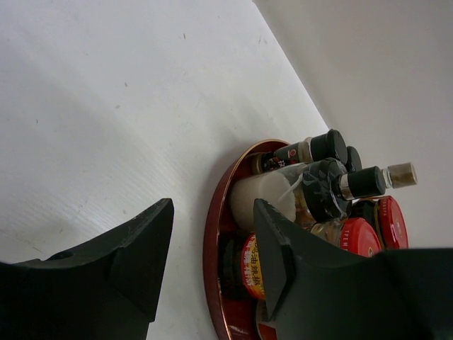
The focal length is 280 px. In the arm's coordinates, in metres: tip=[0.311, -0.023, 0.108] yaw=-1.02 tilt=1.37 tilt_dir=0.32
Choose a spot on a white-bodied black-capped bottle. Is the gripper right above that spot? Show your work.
White-bodied black-capped bottle: at (328, 145)
Spot straight below the gripper: (121, 227)
Gap right in the image: about 0.153 m
Gap up in the image: about 0.090 m
Image right, in the arm's axes = (cos(yaw), sin(yaw)) = (cos(-1.02), sin(-1.02)) = (0.523, -0.852)
Image up, in the arm's axes = (-sin(yaw), cos(yaw)) = (0.852, 0.523)
Move = gap right * image right + gap up * image up = 0.153 * (0.523, -0.852) + 0.090 * (0.852, 0.523) = (0.157, -0.083) m
New position = tip + move = (0.311, -0.023) + (0.157, -0.083) = (0.468, -0.106) m
Distance to move = sqrt(0.157^2 + (-0.083)^2) = 0.178 m
Lined up (within 0.02 m)? 0.178 >= 0.02, so no
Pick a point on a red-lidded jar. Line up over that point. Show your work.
Red-lidded jar: at (381, 212)
Spot straight below the gripper: (121, 227)
Gap right in the image: about 0.197 m
Gap up in the image: about 0.025 m
Image right, in the arm's axes = (cos(yaw), sin(yaw)) = (cos(-1.02), sin(-1.02)) = (0.523, -0.852)
Image up, in the arm's axes = (-sin(yaw), cos(yaw)) = (0.852, 0.523)
Move = gap right * image right + gap up * image up = 0.197 * (0.523, -0.852) + 0.025 * (0.852, 0.523) = (0.124, -0.155) m
New position = tip + move = (0.311, -0.023) + (0.124, -0.155) = (0.435, -0.178) m
Distance to move = sqrt(0.124^2 + (-0.155)^2) = 0.198 m
Already lined up (within 0.02 m)? 0.198 >= 0.02, so no
